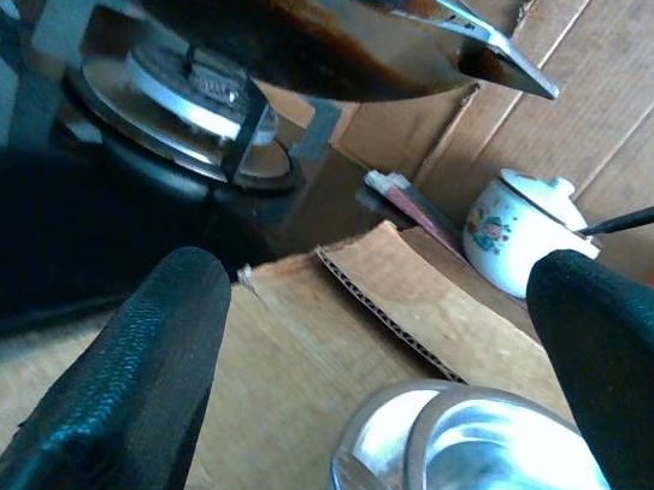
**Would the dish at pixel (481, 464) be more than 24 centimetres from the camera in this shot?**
no

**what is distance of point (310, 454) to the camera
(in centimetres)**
16.5 centimetres

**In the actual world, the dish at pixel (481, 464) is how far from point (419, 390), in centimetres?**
2.9 centimetres

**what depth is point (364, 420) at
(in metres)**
0.149 metres

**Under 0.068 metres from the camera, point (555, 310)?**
no

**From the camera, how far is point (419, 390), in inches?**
6.7 inches

